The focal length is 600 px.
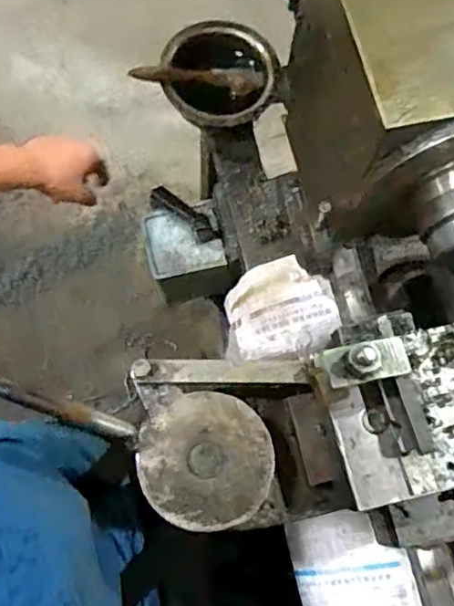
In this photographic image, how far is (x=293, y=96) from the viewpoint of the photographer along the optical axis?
0.569 m

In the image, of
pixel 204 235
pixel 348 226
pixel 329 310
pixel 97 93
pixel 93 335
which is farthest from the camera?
pixel 97 93

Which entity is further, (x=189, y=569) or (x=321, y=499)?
(x=189, y=569)

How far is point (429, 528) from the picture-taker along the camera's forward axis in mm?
451

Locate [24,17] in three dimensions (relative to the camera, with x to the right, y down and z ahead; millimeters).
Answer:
(-517, -725, 1544)

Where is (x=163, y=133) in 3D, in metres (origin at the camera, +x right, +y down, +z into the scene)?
(-0.164, -0.437, 1.562)

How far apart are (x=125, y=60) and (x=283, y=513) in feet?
4.550

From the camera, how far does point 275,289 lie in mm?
650

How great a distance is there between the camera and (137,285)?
4.534 ft

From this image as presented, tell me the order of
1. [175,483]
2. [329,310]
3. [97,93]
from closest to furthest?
[175,483] → [329,310] → [97,93]

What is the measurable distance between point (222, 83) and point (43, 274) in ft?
2.823

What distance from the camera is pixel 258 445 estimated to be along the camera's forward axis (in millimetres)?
435

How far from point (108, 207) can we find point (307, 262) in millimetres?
994

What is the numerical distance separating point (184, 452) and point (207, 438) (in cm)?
2.0

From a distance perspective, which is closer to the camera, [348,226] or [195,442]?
[195,442]

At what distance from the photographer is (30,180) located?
0.584 metres

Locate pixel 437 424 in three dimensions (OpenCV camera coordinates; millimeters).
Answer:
(148, 86, 419)

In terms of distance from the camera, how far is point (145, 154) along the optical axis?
5.174 ft

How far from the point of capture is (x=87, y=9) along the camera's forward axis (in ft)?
5.007

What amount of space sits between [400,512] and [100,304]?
1.028 meters

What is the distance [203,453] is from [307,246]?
0.221 metres

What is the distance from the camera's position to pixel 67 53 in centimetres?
157.1

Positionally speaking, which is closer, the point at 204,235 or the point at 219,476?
the point at 219,476
